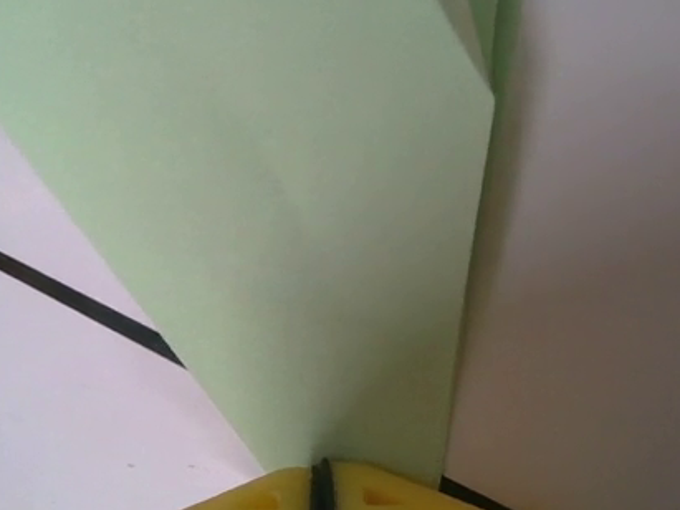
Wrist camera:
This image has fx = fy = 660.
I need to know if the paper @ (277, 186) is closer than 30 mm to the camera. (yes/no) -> No
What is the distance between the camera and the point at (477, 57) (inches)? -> 2.6 in
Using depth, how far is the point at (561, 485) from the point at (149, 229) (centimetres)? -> 6.4 cm
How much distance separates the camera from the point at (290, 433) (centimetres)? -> 9.3 cm
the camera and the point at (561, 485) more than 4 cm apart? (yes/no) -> Yes
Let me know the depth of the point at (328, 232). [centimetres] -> 7.9 cm
